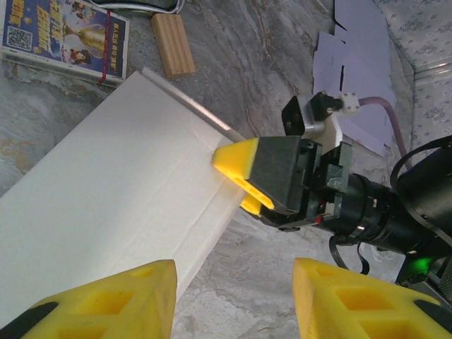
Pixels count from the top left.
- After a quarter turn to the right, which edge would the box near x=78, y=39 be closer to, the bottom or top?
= top
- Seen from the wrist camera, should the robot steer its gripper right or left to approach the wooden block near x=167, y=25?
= left
